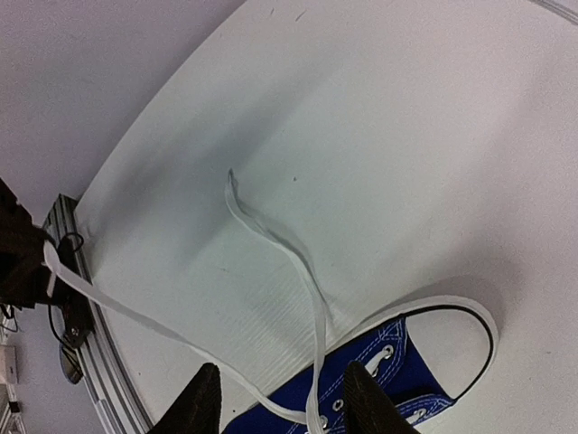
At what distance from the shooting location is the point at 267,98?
35.9cm

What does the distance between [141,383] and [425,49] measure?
520mm

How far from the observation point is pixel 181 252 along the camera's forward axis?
13.86 inches

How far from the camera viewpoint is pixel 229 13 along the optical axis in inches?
18.46

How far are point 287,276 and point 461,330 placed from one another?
159 millimetres

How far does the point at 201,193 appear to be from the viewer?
36.3 centimetres

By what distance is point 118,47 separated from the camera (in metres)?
0.403

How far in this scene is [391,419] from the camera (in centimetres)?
6.0

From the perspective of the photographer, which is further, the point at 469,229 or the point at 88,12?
the point at 88,12

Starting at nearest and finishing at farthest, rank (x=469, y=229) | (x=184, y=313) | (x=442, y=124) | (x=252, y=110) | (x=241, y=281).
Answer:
(x=469, y=229) < (x=442, y=124) < (x=241, y=281) < (x=184, y=313) < (x=252, y=110)

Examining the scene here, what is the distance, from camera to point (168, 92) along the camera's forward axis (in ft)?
1.548

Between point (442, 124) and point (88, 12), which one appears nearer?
point (442, 124)

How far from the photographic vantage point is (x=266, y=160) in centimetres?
33.2

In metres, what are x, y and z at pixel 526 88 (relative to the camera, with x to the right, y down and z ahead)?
(0.237, -0.126, 0.220)

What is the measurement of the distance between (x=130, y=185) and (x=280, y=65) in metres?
0.284

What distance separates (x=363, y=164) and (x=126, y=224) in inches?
13.35

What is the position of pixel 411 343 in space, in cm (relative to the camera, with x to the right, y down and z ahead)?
(8.6, 8.3, 18.5)
